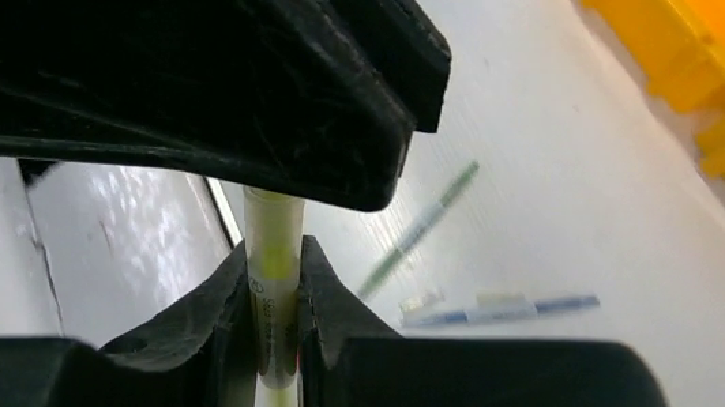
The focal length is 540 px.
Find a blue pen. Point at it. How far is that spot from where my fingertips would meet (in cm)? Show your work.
Where the fingertips would meet: pixel (279, 247), depth ≈ 14.9 cm
Blue pen: pixel (514, 311), depth ≈ 38.2 cm
Ahead = object depth − fingertip depth = 38.2 − 14.9 = 23.3 cm
Right of the fingertips ≈ 15.9 cm
Down from the fingertips ≈ 7.6 cm
Distance = √(ahead² + right² + down²) = √(23.3² + 15.9² + 7.6²) = 29.2 cm
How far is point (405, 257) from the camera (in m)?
0.403
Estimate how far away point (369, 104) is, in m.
0.068
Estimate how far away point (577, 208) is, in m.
0.396
